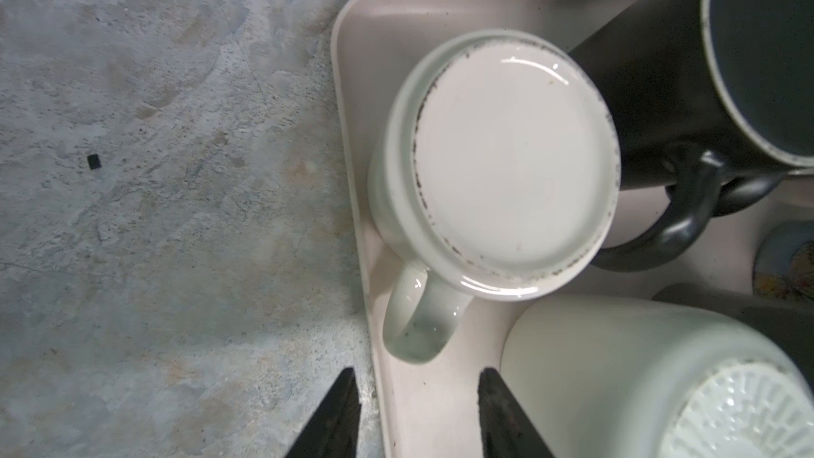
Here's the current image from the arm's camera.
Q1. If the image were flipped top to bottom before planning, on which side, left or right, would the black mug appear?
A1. Right.

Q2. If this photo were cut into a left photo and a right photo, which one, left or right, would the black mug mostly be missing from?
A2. Left.

